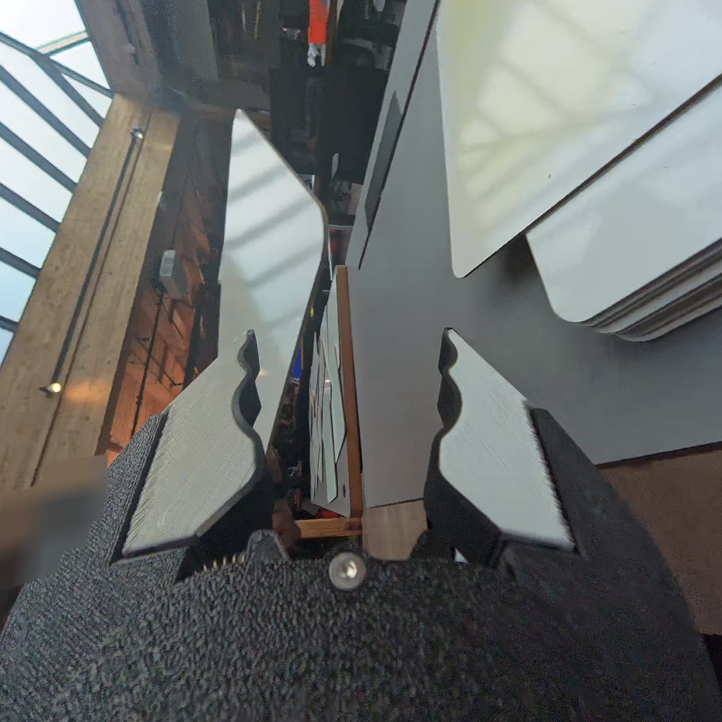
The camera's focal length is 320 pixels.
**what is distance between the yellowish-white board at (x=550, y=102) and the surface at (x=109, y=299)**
5239 mm

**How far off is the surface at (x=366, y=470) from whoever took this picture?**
756 mm

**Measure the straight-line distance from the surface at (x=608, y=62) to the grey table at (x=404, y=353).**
393 mm

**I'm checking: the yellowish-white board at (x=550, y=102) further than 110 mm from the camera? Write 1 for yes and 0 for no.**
1

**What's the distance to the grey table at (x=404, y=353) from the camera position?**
534 mm

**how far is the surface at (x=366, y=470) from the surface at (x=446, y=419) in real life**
694 mm

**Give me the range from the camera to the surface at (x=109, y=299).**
4130 mm

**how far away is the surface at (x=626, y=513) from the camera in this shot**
66 mm

